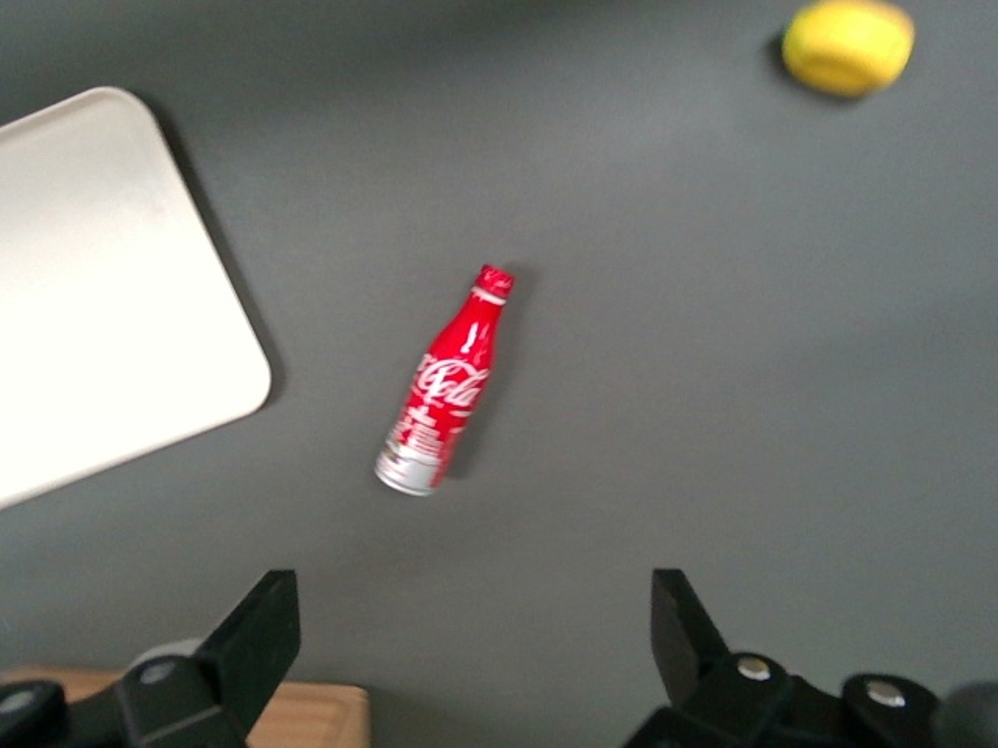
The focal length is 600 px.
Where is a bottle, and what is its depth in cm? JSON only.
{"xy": [452, 374], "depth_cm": 44.5}
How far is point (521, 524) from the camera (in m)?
0.520
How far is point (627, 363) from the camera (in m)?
0.491
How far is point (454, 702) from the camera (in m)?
0.554
